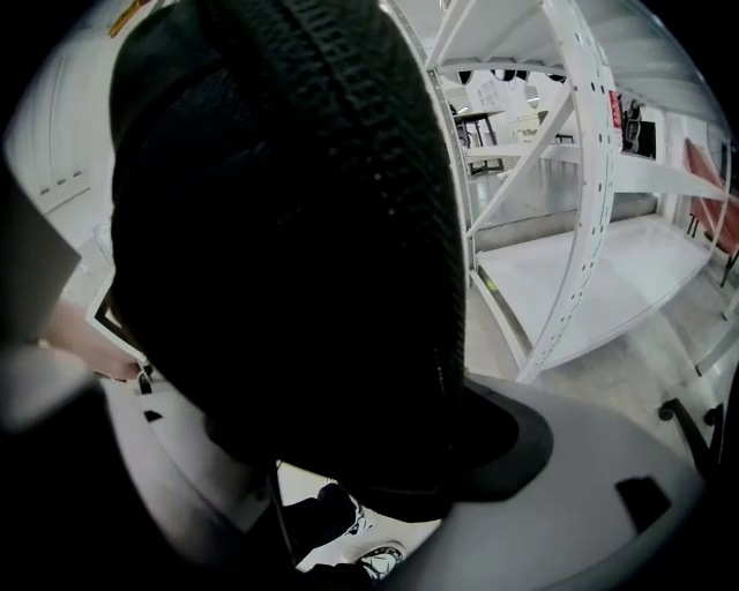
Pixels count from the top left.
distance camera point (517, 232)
Approx. 700 mm

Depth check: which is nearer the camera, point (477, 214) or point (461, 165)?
Point (461, 165)

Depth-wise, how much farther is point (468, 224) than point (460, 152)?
Approx. 171 mm

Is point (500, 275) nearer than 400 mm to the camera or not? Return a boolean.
False

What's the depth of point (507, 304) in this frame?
Approx. 553 mm

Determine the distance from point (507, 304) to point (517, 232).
Approx. 438 mm

